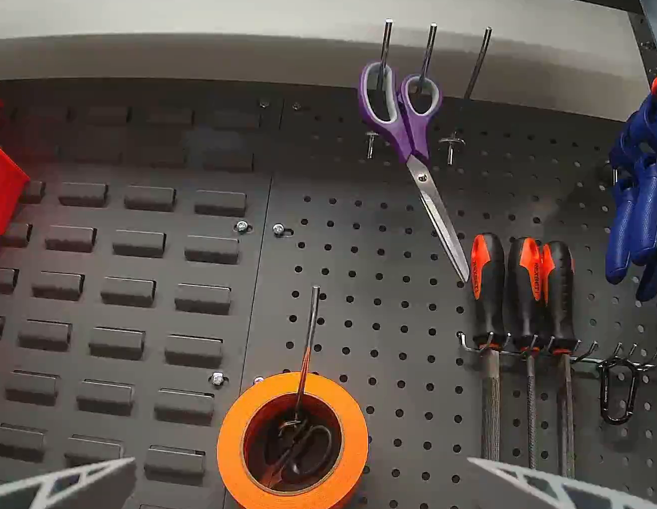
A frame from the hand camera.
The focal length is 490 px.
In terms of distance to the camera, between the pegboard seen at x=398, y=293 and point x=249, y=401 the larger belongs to the pegboard seen at x=398, y=293.
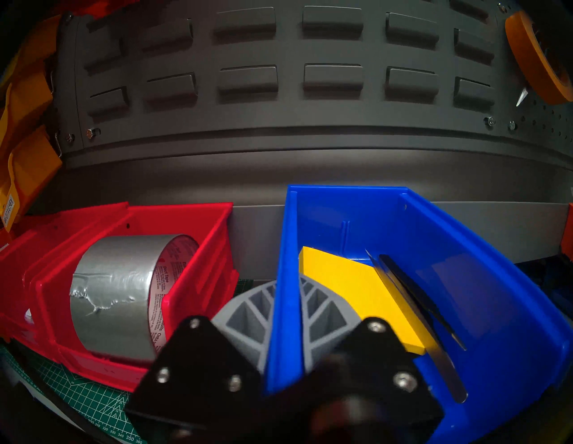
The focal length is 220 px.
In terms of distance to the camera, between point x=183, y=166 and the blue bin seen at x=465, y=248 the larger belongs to point x=183, y=166.
